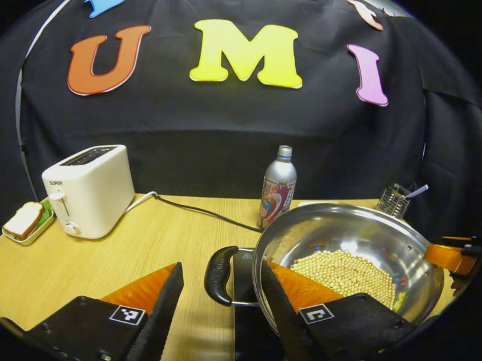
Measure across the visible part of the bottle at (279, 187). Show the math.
Physical span ≈ 5.7 cm
Endpoints: (263, 185), (294, 190)
Span in the image = √((294 - 263)² + (190 - 185)²) = 31 px
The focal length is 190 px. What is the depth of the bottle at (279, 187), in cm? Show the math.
Depth = focal length × physical span / span in the image = 190 × 5.7 / 31 = 34.9 cm
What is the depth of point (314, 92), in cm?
48.3
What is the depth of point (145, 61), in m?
0.423
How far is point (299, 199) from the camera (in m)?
0.594
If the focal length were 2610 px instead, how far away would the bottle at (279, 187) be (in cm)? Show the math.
Depth = focal length × physical span / span in the image = 2610 × 5.7 / 31 = 479.9 cm
